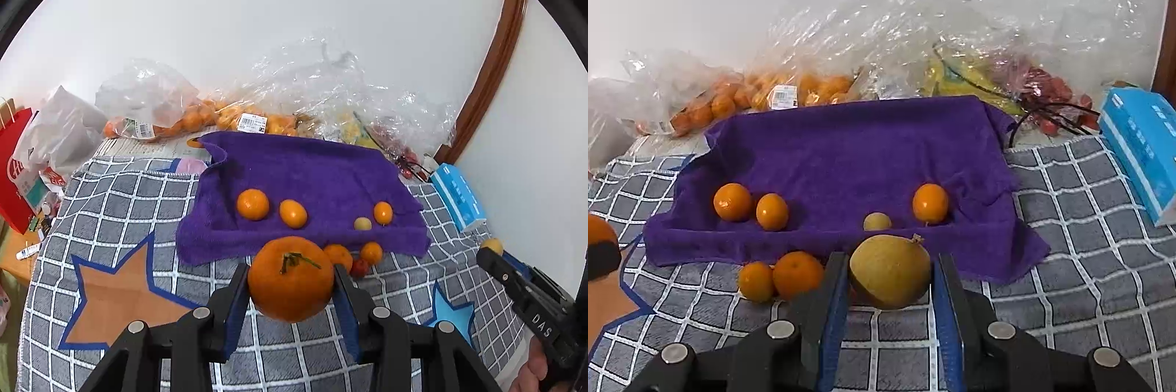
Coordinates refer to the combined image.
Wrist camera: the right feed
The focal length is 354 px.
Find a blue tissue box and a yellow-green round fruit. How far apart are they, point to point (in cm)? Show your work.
Blue tissue box: pixel (1159, 151), depth ≈ 26.8 cm
Yellow-green round fruit: pixel (890, 274), depth ≈ 10.8 cm
Difference in the image plane ≈ 26.5 cm
Depth difference = 26.8 - 10.8 = 16.0 cm
Total distance = √(difference in the image plane² + depth difference²) = √(26.5² + 16.0²) = 31.0 cm
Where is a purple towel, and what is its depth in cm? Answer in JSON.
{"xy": [855, 151], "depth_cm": 41.4}
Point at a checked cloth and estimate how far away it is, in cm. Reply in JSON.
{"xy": [1141, 300], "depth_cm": 21.4}
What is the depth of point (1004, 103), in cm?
42.4
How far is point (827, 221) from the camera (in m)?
0.334
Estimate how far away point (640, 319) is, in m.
0.251
